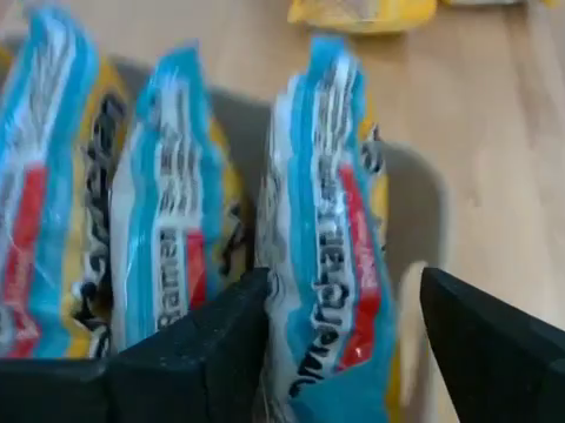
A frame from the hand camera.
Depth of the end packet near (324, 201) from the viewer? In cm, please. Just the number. 9.5
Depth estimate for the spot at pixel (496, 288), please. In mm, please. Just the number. 225
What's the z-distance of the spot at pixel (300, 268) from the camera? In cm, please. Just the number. 9.2
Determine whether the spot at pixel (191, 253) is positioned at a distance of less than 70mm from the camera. nope
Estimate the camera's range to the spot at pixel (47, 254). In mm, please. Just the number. 92
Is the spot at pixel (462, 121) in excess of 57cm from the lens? nope
